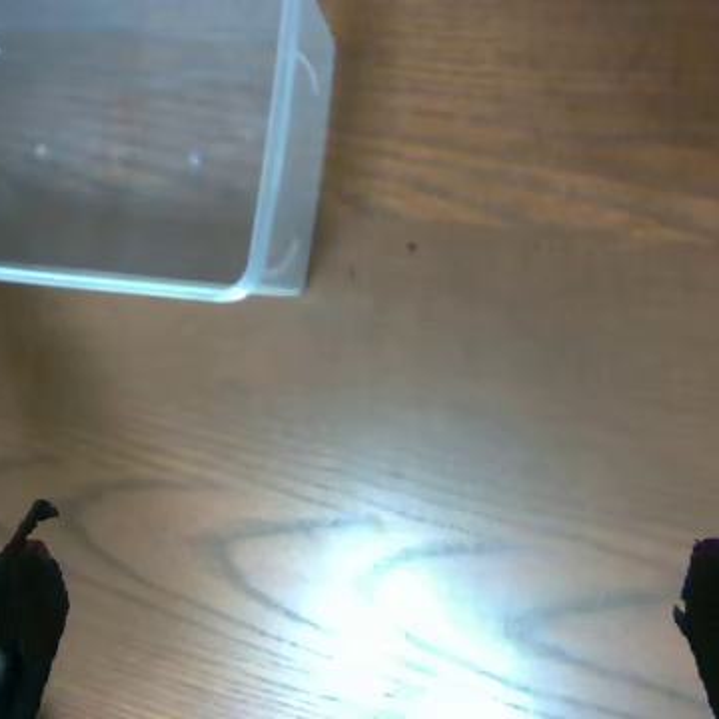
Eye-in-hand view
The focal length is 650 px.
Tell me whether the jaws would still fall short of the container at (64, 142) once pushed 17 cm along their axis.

Yes

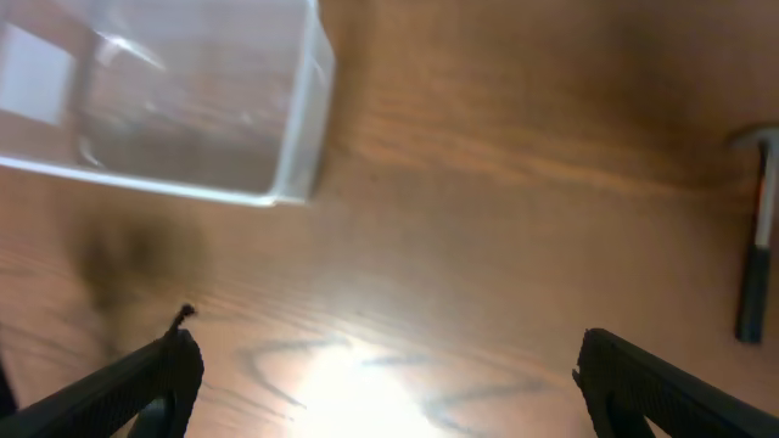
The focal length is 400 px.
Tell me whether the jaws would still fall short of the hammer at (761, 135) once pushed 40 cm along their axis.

No

